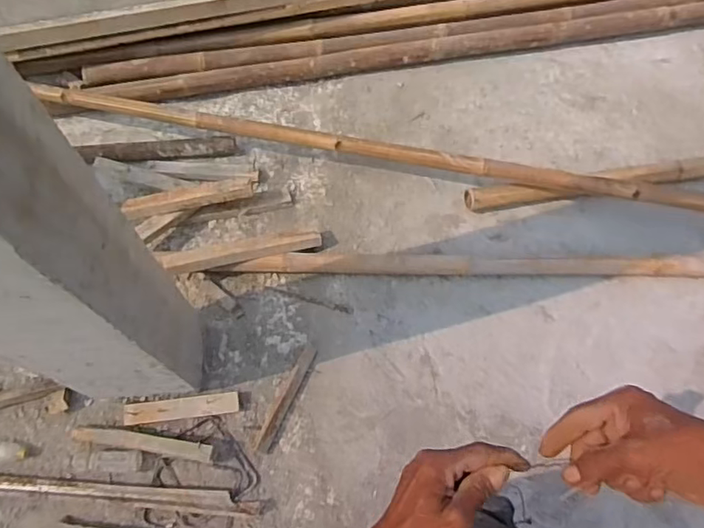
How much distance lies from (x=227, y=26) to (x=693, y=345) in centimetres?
179.1

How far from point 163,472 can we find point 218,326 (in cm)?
42.8

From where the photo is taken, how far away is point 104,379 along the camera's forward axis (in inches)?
50.11

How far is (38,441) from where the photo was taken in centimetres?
149.5

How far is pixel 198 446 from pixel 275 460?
0.696ft

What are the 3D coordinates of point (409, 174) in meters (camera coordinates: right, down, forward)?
(0.184, -0.289, 1.843)

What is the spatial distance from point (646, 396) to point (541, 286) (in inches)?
52.86

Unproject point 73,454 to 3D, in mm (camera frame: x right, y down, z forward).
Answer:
(-770, 527, 1471)

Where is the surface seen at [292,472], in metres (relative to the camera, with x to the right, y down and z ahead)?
(-0.164, 0.567, 1.482)

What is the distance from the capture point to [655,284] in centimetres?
170.6

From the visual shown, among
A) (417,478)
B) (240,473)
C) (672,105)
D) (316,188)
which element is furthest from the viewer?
(672,105)

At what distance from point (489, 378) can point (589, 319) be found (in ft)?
1.19

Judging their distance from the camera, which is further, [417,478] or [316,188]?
[316,188]

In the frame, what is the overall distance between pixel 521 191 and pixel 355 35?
2.694ft

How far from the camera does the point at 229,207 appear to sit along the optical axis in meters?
1.76

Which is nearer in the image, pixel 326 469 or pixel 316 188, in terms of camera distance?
pixel 326 469

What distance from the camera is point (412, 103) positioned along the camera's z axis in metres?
1.97

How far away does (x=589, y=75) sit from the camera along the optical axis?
6.785 feet

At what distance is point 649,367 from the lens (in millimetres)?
1640

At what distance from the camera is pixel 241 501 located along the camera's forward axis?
1.45 m

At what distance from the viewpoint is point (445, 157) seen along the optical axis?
1.67 meters

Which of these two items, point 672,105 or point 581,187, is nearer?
point 581,187

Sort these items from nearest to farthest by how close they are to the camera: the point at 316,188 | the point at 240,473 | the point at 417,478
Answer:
the point at 417,478 → the point at 240,473 → the point at 316,188
